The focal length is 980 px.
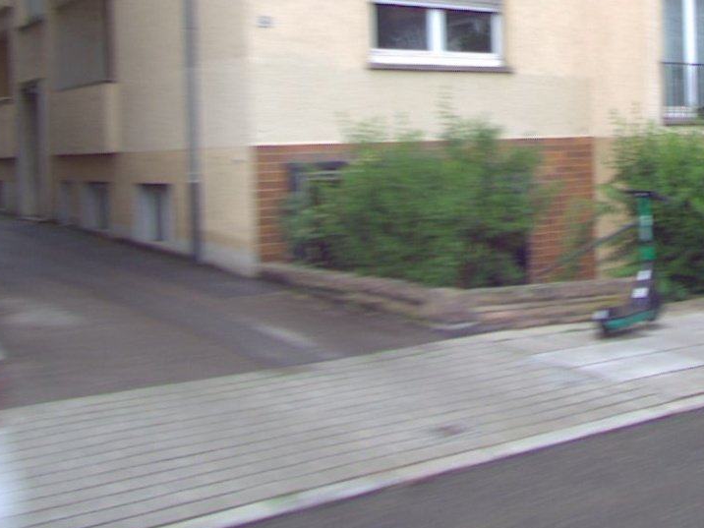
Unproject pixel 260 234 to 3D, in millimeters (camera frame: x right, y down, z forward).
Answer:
(-1026, -337, 11432)

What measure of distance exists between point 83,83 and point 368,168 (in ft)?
31.9

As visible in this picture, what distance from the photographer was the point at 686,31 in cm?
1348

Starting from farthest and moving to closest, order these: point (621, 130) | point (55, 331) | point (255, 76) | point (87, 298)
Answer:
1. point (621, 130)
2. point (255, 76)
3. point (87, 298)
4. point (55, 331)

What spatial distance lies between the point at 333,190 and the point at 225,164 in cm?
248

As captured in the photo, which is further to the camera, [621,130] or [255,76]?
[621,130]

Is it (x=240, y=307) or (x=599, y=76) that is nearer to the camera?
(x=240, y=307)

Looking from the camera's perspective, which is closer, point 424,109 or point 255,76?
point 255,76

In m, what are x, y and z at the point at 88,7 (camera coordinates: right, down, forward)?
(-4.59, -4.37, 17.55)

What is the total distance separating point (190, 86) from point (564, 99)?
5223mm

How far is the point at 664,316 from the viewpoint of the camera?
9.46 metres

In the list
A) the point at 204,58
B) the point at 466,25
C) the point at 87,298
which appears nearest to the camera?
the point at 87,298

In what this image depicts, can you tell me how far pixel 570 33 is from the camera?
44.7ft

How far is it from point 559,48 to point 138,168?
6262mm

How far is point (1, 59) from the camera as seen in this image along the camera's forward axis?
2256 cm

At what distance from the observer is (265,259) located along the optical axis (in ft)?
37.6

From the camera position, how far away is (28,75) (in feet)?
61.7

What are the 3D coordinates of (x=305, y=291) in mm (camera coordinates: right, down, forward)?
(-469, 270, 10449)

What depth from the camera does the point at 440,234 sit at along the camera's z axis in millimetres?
9027

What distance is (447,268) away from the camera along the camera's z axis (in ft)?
29.2

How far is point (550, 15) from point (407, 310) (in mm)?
6206

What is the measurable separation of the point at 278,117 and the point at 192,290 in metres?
2.18

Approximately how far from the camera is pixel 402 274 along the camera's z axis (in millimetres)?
9419
